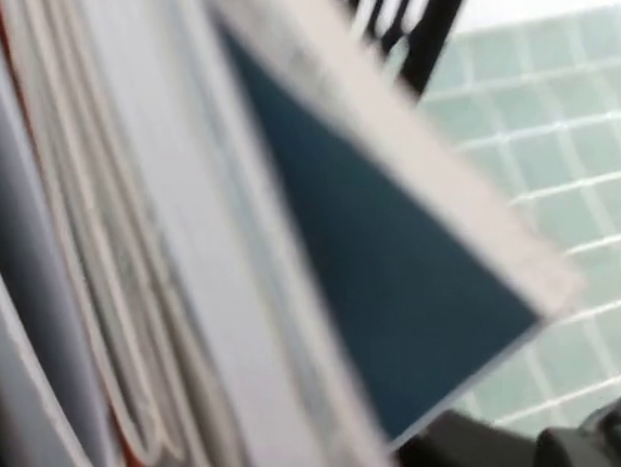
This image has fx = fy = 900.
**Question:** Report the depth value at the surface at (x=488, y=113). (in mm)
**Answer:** 642 millimeters

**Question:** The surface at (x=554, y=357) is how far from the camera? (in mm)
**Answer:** 563 millimeters

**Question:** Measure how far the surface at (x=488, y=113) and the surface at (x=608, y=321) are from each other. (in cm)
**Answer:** 16.3 centimeters

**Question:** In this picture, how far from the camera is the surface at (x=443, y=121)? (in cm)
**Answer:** 62.2 centimeters

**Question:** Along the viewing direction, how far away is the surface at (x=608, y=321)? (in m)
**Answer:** 0.593 meters

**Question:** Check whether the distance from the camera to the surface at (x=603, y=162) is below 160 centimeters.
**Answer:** yes

